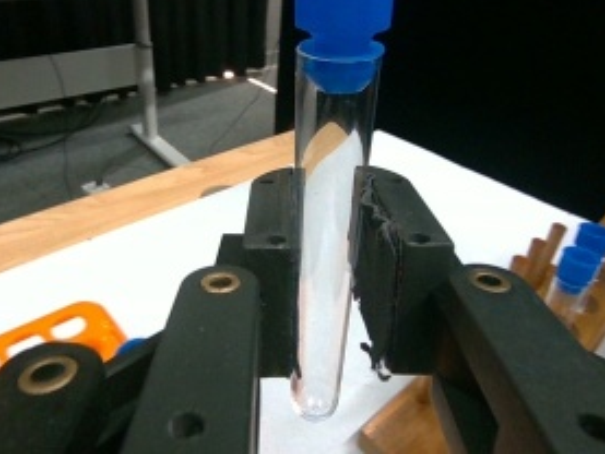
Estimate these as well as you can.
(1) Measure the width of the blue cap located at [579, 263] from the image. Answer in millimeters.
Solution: Approximately 15 mm.
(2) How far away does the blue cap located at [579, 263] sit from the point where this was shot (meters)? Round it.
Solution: It's about 0.22 m away.
